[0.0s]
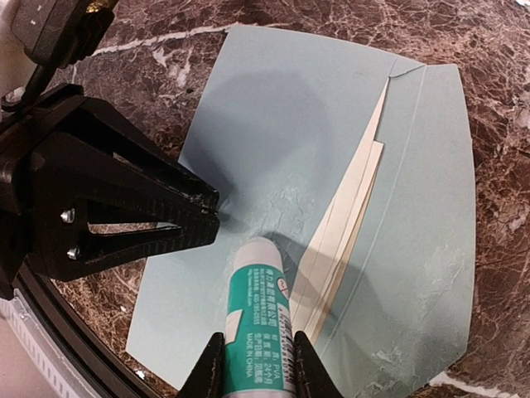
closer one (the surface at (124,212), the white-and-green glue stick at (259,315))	the white-and-green glue stick at (259,315)
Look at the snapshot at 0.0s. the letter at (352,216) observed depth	11.9 centimetres
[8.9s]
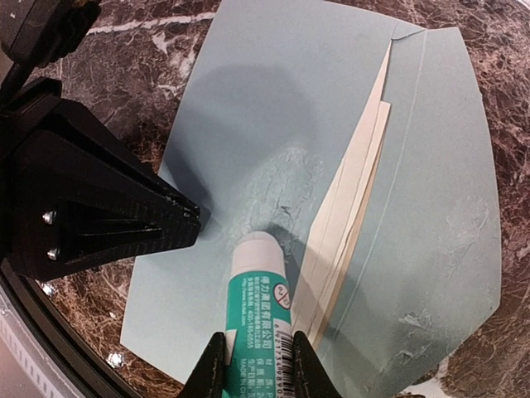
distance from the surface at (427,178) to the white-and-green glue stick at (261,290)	8.2 centimetres
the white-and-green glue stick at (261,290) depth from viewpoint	9.1 centimetres
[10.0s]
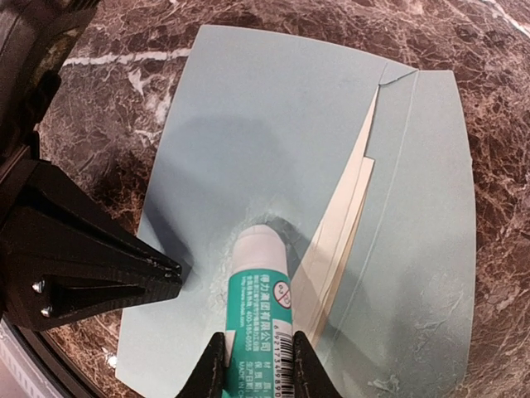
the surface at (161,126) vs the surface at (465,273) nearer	the surface at (465,273)
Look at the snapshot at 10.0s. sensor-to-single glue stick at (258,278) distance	9.2 centimetres
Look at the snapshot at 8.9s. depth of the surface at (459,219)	10.2 centimetres
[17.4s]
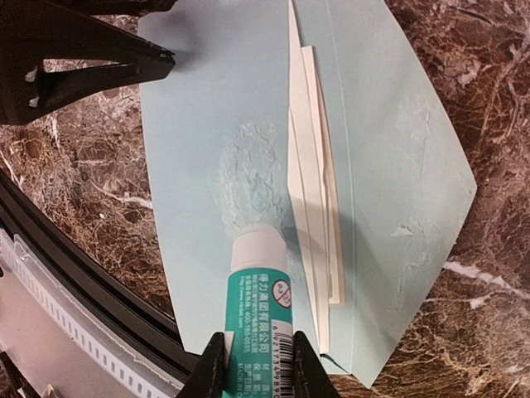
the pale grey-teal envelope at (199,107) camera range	13.9 centimetres
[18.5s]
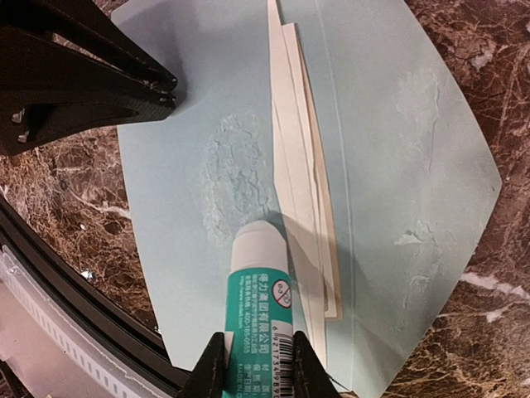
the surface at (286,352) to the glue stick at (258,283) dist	2.4 centimetres
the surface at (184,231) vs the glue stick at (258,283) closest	the glue stick at (258,283)
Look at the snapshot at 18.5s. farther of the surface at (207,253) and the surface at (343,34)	the surface at (207,253)
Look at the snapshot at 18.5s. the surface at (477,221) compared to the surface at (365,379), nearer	the surface at (477,221)
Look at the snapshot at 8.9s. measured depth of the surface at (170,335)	13.7 centimetres
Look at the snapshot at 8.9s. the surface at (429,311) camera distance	10.4 centimetres
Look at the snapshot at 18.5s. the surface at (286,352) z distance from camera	7.7 centimetres
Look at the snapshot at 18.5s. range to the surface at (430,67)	8.3 centimetres
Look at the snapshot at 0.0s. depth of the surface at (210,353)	7.5 centimetres
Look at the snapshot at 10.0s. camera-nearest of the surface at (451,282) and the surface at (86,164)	the surface at (451,282)
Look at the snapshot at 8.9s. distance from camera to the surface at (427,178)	10.6 centimetres
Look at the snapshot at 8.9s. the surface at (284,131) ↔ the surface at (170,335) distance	12.0 centimetres
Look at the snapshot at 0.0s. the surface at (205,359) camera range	7.3 centimetres
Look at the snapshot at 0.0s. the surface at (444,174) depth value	10.7 centimetres
